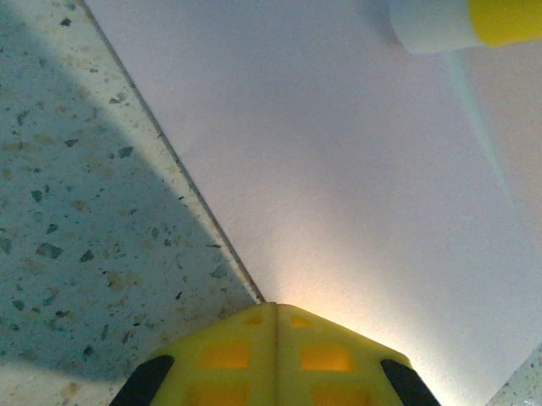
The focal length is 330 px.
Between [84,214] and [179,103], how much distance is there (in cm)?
3.6

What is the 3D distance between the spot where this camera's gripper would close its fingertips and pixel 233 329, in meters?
0.021

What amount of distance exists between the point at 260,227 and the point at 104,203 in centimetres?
4.0

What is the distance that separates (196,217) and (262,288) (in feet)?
0.090

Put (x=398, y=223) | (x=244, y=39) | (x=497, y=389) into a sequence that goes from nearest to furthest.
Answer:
(x=244, y=39)
(x=398, y=223)
(x=497, y=389)

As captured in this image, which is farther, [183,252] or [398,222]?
[398,222]

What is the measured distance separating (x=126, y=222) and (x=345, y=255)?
65 mm

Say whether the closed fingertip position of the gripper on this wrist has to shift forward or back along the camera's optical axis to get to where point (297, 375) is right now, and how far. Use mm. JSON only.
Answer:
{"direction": "back", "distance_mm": 34}

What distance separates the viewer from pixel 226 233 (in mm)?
90

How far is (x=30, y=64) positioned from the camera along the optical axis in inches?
2.87

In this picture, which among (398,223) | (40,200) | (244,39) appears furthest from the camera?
(398,223)

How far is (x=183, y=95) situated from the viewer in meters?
0.086

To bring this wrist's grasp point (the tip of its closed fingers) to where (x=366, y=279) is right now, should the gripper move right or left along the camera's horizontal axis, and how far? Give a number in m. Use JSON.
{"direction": "right", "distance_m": 0.030}

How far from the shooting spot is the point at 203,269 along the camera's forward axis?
0.087 metres

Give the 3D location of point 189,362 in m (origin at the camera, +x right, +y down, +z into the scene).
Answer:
(-0.016, 0.031, 0.064)

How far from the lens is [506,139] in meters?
0.141

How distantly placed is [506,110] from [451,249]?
69mm

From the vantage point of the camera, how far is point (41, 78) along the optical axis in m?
0.074

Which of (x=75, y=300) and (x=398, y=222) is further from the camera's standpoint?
(x=398, y=222)

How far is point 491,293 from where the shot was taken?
13.5cm

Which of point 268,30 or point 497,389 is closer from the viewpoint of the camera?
point 268,30

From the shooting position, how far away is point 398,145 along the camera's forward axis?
115 mm

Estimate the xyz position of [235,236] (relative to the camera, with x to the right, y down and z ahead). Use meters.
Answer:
(-0.010, 0.009, 0.091)

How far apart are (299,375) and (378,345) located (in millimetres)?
20

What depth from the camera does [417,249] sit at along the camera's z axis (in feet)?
0.386

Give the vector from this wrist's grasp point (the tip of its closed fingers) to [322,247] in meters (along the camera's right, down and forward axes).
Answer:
(0.014, -0.021, 0.008)

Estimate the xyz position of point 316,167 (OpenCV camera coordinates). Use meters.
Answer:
(0.014, -0.011, 0.101)
